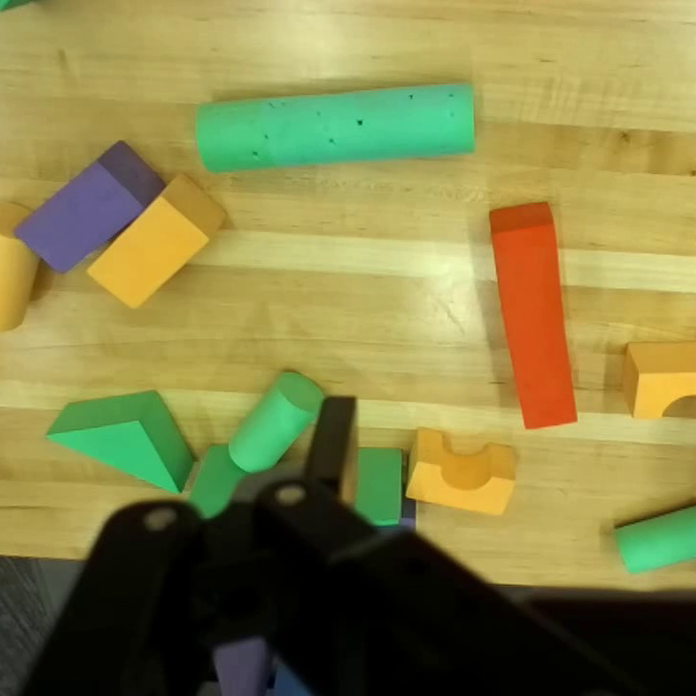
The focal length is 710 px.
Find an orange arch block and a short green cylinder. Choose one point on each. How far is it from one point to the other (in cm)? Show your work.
Orange arch block: at (466, 476), depth ~ 52.3 cm
Short green cylinder: at (669, 539), depth ~ 57.3 cm
Gap across the image ~ 17.8 cm
Depth gap = 57.3 - 52.3 = 5.0 cm
Straight-line distance = sqrt(gap across the image**2 + depth gap**2) = sqrt(17.8**2 + 5.0**2) = 18.5 cm
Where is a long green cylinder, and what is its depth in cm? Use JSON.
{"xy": [334, 126], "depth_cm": 38.3}
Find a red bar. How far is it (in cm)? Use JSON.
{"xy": [536, 320], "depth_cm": 43.9}
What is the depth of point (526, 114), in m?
0.407
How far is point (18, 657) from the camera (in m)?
2.279
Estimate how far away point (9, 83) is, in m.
0.412
